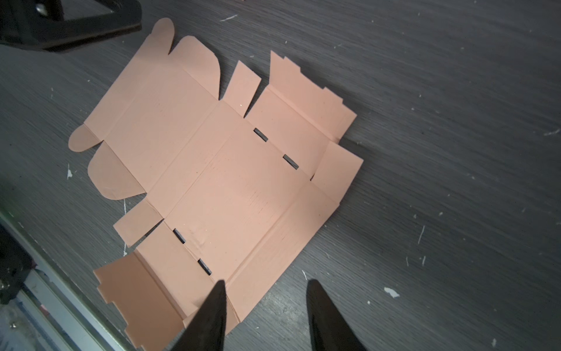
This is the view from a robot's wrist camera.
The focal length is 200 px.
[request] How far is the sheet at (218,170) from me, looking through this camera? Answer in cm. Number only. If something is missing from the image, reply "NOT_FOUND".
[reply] 22.8
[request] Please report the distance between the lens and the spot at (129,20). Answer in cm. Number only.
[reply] 16.9
